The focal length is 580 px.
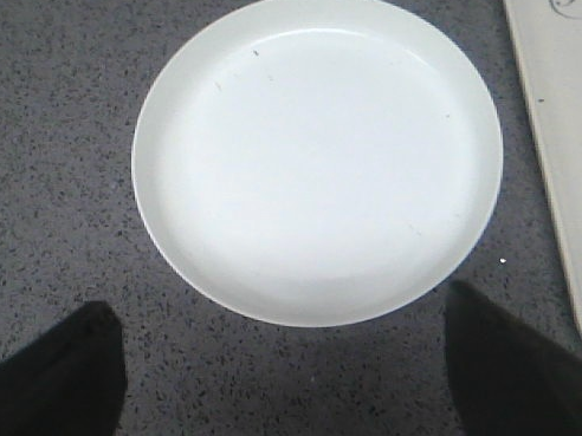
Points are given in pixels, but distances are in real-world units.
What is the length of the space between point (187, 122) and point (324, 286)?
0.391ft

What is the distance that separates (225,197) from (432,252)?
0.354 feet

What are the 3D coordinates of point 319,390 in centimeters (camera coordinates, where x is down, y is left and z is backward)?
(7.9, -1.3, -26.8)

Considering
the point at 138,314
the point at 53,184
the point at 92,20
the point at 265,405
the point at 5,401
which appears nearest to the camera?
the point at 5,401

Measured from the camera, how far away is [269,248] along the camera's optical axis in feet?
0.953

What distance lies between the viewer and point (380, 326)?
0.276 m

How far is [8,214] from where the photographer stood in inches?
12.42

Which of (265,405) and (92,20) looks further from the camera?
(92,20)

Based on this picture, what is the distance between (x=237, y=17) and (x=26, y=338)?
0.203 meters

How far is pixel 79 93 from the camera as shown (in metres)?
0.339

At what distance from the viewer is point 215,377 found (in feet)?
0.900

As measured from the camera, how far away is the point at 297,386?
26.9 centimetres

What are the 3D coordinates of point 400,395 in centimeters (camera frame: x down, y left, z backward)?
(7.9, -4.9, -26.4)

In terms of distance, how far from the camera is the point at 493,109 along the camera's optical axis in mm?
289

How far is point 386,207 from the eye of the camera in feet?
0.962

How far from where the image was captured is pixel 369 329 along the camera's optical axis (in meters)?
0.275

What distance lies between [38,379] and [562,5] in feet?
1.123

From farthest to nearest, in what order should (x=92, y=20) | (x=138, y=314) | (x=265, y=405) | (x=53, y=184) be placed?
(x=92, y=20), (x=53, y=184), (x=138, y=314), (x=265, y=405)

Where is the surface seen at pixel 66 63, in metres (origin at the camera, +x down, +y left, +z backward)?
(-0.094, 0.136, -0.348)

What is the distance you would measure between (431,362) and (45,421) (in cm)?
21.3

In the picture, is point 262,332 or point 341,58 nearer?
point 262,332

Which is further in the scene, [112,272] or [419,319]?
[112,272]

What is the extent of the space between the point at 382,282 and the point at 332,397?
0.187 ft
